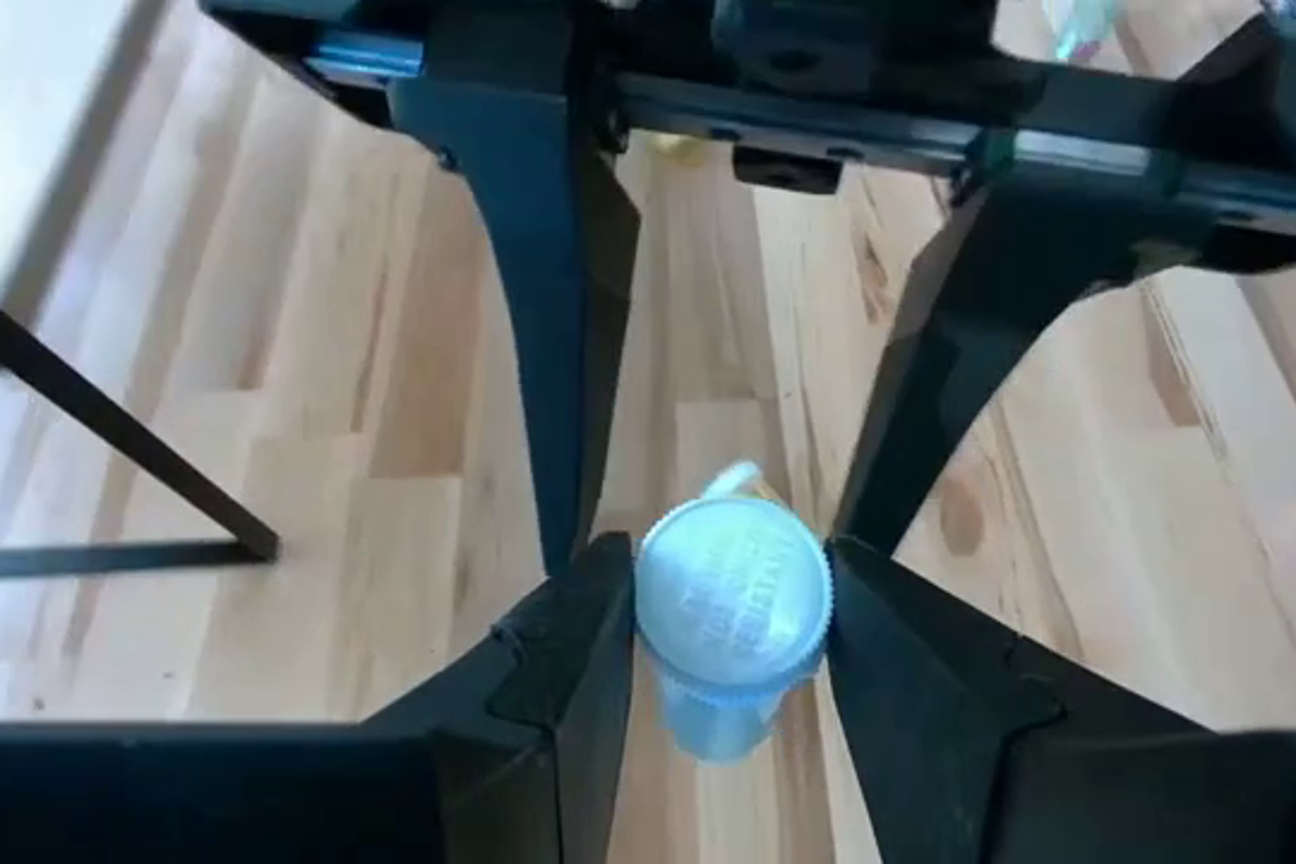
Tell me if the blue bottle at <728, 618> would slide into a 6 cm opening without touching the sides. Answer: Yes.
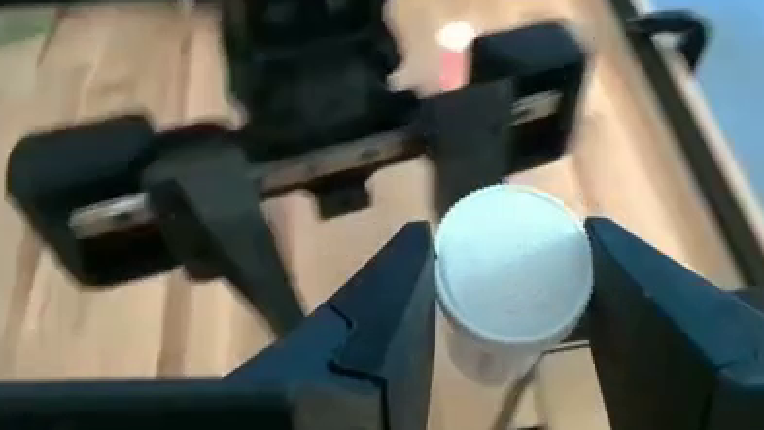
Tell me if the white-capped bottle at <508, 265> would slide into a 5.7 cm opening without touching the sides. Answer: Yes.
